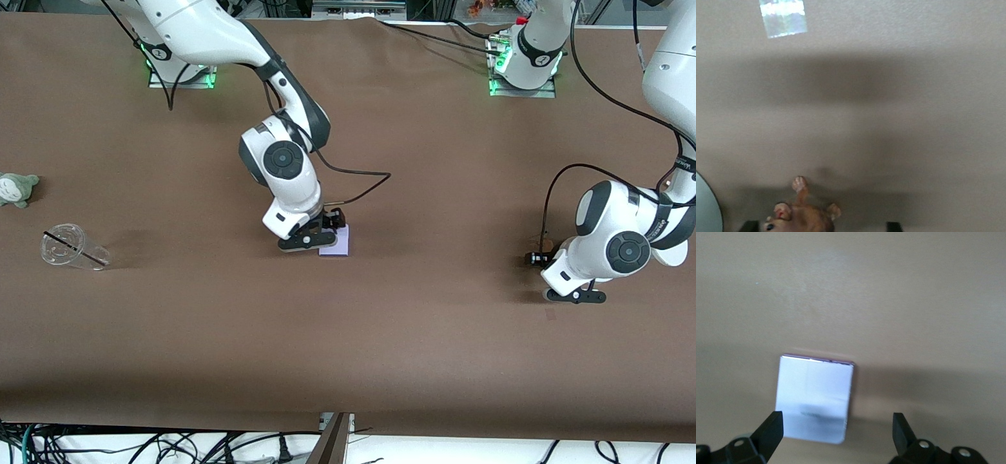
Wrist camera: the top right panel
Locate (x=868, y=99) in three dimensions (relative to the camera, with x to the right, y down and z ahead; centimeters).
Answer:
(1.1, -1.0, 16.9)

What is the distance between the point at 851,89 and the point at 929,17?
0.059 meters

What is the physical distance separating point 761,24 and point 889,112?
0.091 m

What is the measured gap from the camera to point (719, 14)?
0.513ft

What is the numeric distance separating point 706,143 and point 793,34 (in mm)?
93

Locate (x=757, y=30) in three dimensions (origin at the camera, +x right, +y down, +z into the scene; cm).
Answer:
(-5.4, -4.9, 15.9)

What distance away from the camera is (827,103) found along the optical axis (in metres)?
0.170

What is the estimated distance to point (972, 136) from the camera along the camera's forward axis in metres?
0.174

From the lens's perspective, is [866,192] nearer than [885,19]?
No

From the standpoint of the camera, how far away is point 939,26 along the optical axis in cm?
15.7

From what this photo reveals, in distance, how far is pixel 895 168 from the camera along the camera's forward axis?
0.595 feet

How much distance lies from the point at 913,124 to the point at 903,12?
0.215 feet

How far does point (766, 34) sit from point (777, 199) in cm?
11.0

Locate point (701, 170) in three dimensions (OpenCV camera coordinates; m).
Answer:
(-0.103, 0.038, 0.184)

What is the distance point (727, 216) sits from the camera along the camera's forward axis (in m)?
0.194

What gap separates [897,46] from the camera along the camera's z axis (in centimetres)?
16.0

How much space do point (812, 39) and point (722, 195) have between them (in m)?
0.126

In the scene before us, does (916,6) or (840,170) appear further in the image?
(840,170)

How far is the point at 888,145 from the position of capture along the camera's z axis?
177mm

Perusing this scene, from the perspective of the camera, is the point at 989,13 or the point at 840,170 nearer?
the point at 989,13

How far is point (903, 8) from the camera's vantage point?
0.155 meters
